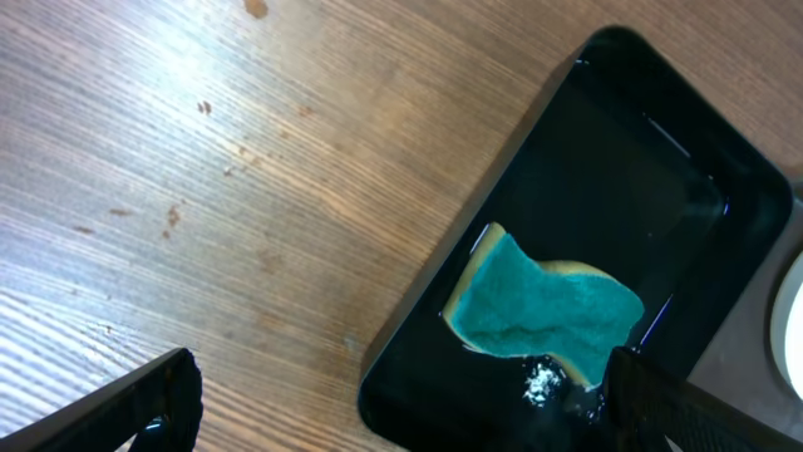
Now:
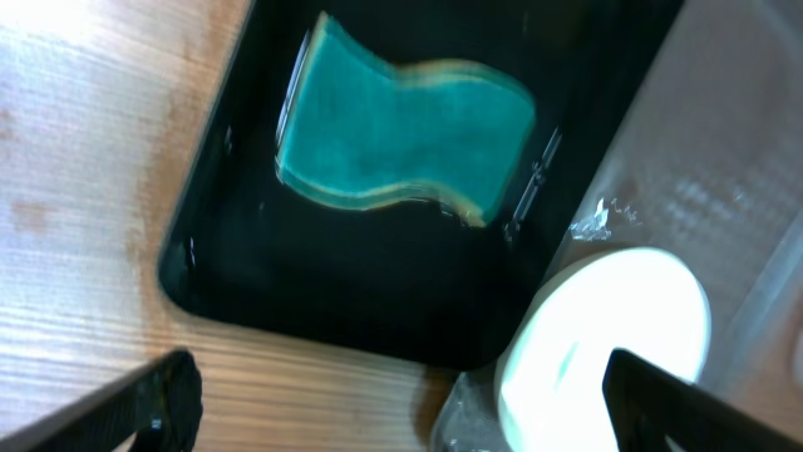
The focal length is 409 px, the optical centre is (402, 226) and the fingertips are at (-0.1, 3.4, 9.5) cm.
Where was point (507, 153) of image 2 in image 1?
[616, 342]
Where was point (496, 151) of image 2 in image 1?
[608, 338]
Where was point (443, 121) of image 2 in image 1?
[573, 309]
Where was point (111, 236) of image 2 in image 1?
[310, 350]
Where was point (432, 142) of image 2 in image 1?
[562, 323]
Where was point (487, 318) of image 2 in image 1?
out of view
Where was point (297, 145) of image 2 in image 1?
[467, 312]
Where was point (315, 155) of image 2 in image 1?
[478, 321]
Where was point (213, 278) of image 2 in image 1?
[376, 398]
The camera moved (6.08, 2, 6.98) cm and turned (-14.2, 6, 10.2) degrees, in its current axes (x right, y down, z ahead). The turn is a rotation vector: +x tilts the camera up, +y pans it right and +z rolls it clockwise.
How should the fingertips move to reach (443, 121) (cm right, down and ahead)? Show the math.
In image 1: (573, 309)
Lens distortion: small
Corrected for the turn = (573, 309) rotated by (14.2, -6, -10.2) degrees = (526, 180)
Disparity in x = 526 − 443 = 83 px
Pixels from centre = 526 − 402 = 124 px
Depth = (focal length × move right − pixels from centre × move ahead) / disparity = (409 × 6.08 − 124 × 6.98) / 83 = (2486.72 − 865.52) / 83 = 1621.2 / 83 = 19.5 cm
Right of the camera = (x − centre x) × depth / focal length = (443 − 402) × 19.5 / 409 = 2.0 cm
Down from the camera = (y − centre y) × depth / focal length = (121 − 226) × 19.5 / 409 = -5.0 cm
From the fingertips = (right, down, depth) − fingertips = (2.0, -5.0, 19.5) − (-0.1, 3.4, 9.5) = (2.1, -8.4, 10.0) cm
Between the fingers? no
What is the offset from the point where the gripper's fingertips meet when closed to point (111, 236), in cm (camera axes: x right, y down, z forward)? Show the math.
In image 1: (310, 350)
Lens distortion: small
Corrected for the turn = (310, 350) rotated by (14.2, -6, -10.2) degrees = (284, 265)
Disparity in x = 284 − 111 = 173 px
Pixels from centre = 284 − 402 = -118 px
Depth = (focal length × move right − pixels from centre × move ahead) / disparity = (409 × 6.08 − (-118) × 6.98) / 173 = (2486.72 − (-823.64)) / 173 = 3310.36 / 173 = 19.1 cm
Right of the camera ≈ -13.8 cm
Down from the camera ≈ 0.5 cm
From the fingertips = (right, down, depth) − fingertips = (-13.8, 0.5, 19.1) − (-0.1, 3.4, 9.5) = (-13.7, -2.9, 9.6) cm
Between the fingers? no
